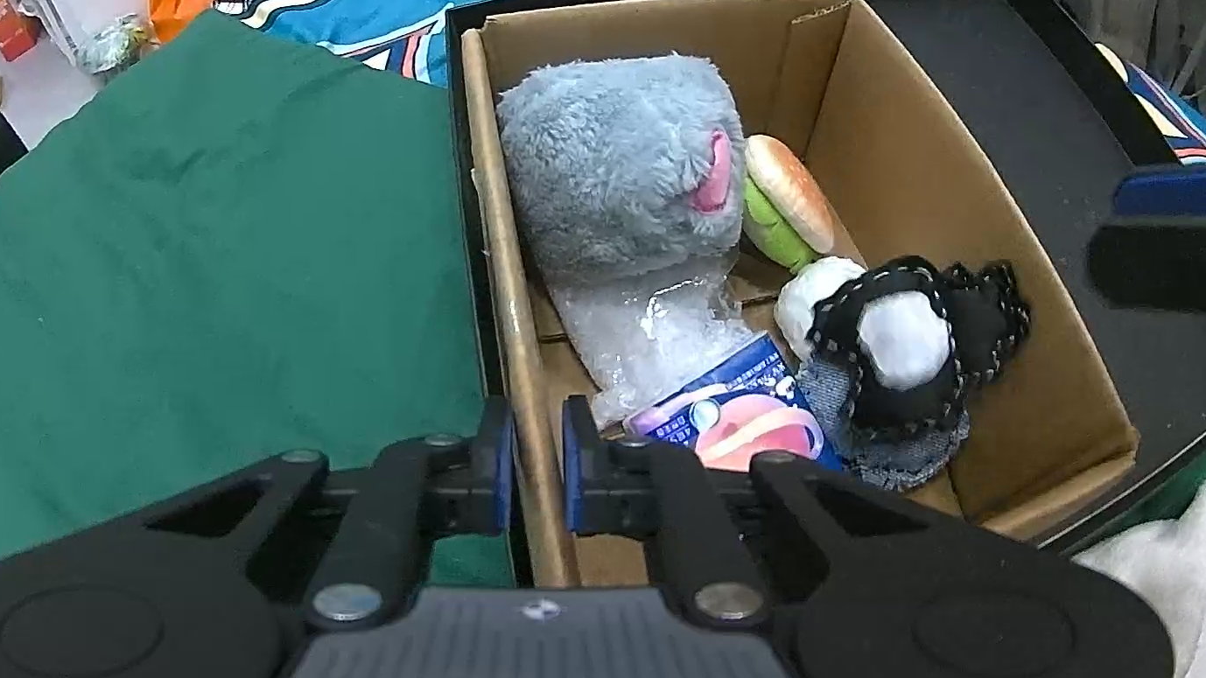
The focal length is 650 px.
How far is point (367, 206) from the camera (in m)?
0.312
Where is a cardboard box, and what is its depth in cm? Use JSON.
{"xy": [817, 75], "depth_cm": 24.6}
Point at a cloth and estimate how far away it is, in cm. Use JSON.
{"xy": [176, 297], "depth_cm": 29.0}
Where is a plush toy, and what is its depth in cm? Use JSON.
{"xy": [623, 154], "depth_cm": 17.9}
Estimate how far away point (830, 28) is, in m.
0.228
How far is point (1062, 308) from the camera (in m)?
0.135
